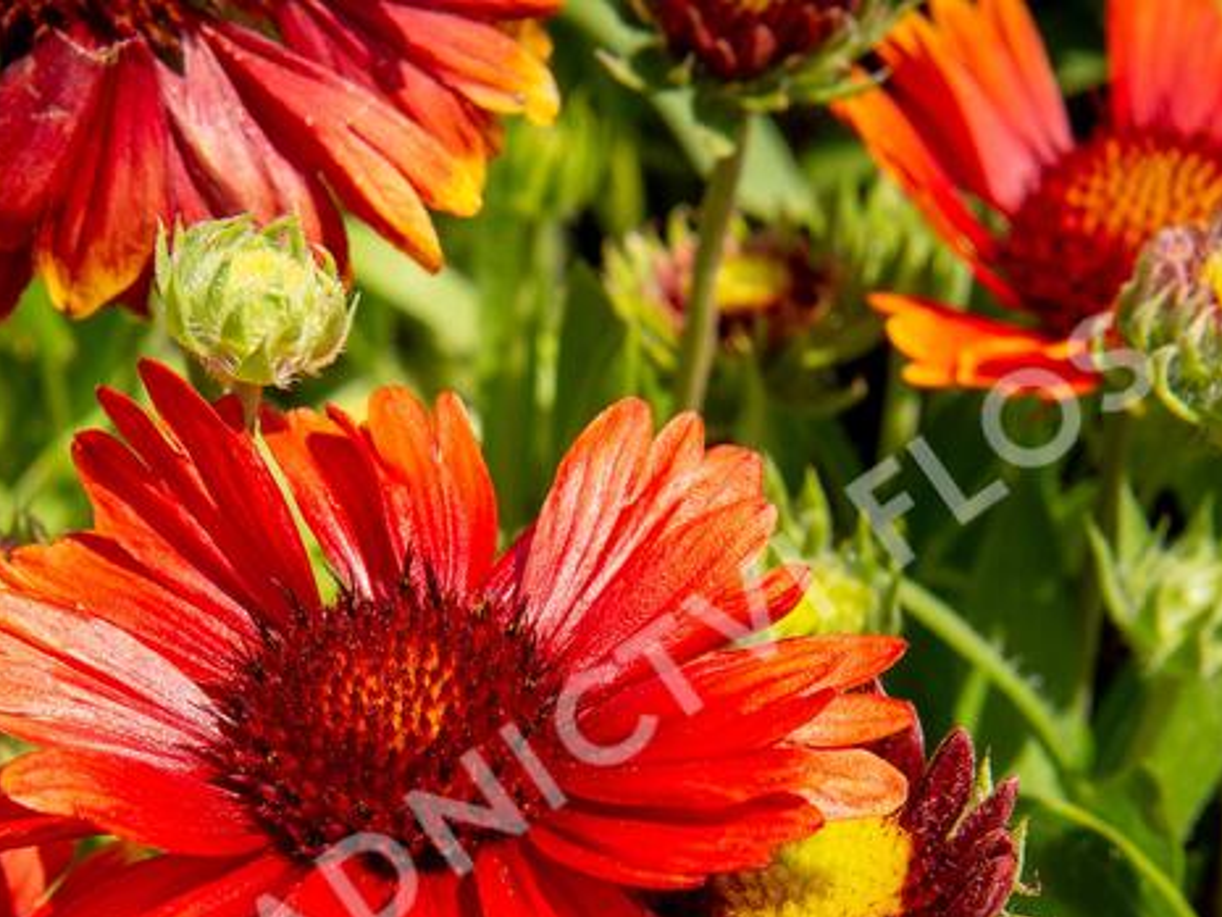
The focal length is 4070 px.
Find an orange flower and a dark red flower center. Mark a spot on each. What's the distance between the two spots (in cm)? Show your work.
Orange flower: at (403, 729), depth ~ 31.4 cm
Dark red flower center: at (390, 726), depth ~ 31.3 cm
Offset across the image ~ 0.1 cm
Depth offset = 31.4 - 31.3 = 0.1 cm
Distance = sqrt(offset across the image**2 + depth offset**2) = sqrt(0.1**2 + 0.1**2) = 0.1 cm
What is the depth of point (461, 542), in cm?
32.5
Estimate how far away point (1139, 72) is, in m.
0.427
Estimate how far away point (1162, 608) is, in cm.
39.1
